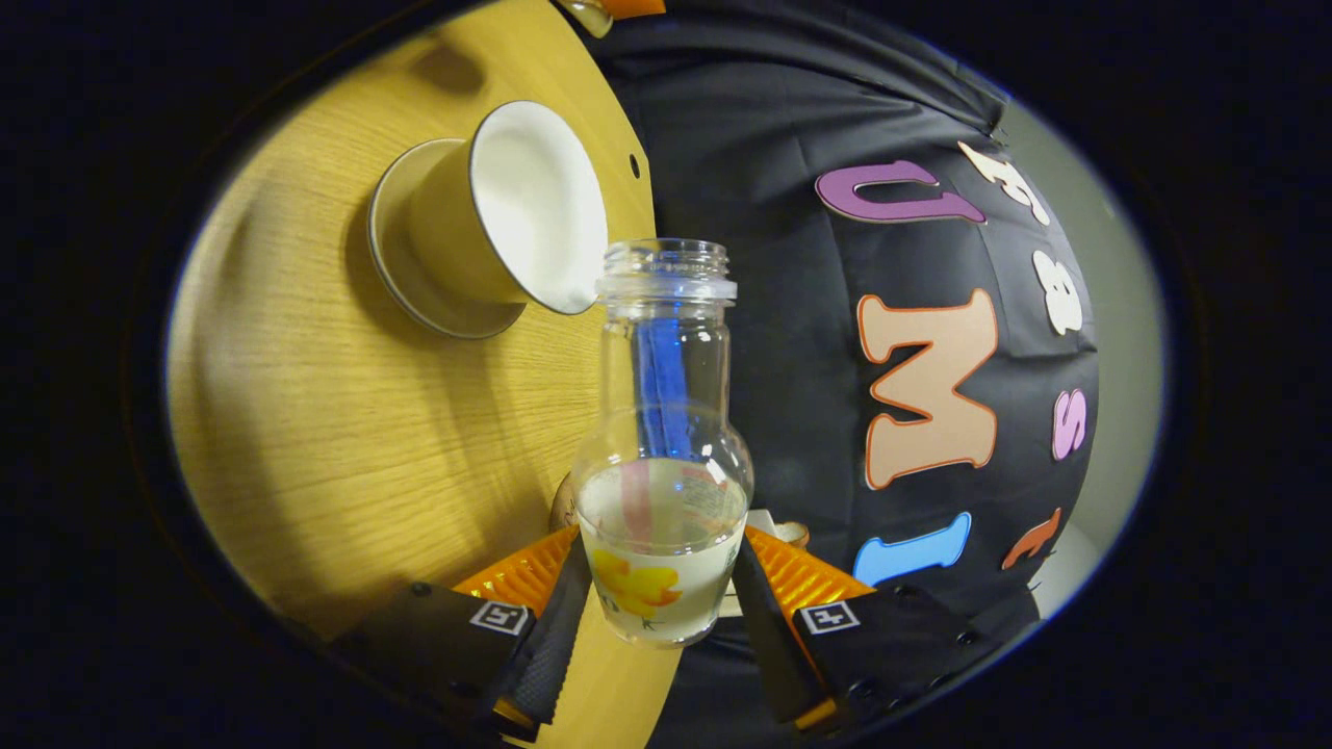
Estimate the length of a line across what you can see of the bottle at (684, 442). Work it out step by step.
Actual span ≈ 5.1 cm
Opposite edges: (583, 442), (743, 442)
Span in the image = 743 - 583 = 160 px
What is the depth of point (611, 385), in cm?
9.6
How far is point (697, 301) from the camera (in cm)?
8.7
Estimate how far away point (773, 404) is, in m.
0.56
